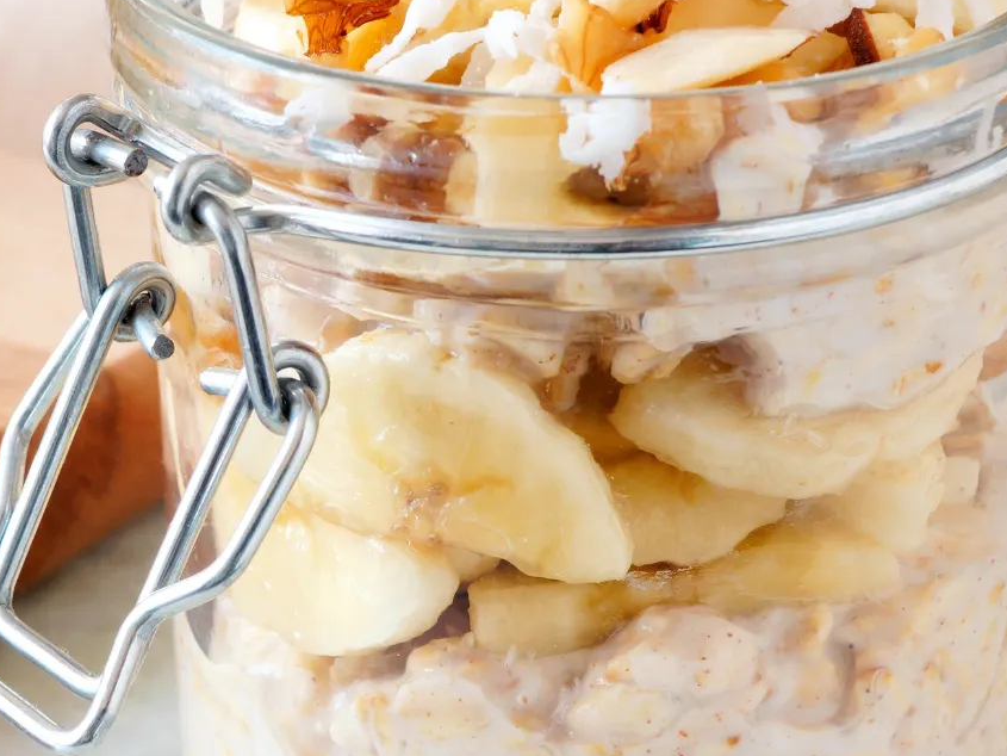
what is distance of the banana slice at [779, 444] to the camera 30.8 cm
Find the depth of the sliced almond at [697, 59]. 30.3 cm
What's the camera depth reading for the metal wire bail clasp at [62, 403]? 31.4 cm
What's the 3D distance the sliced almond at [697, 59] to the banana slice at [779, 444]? 3.3 cm
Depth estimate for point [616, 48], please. 30.5 cm
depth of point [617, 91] 30.2 cm
